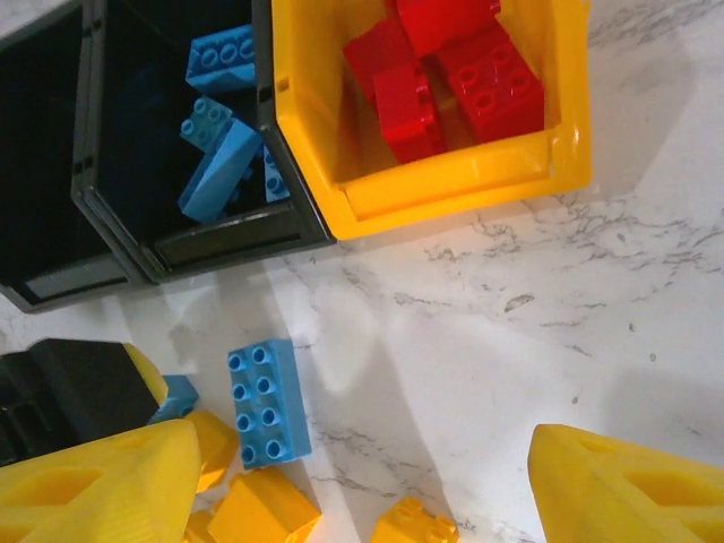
Sliding the adjoining black bin at column 225, row 239 over to the long blue lego at column 267, row 402 would move it in the image in this vertical direction: down.
Answer: to be horizontally centred in the photo, the adjoining black bin at column 225, row 239 moves right.
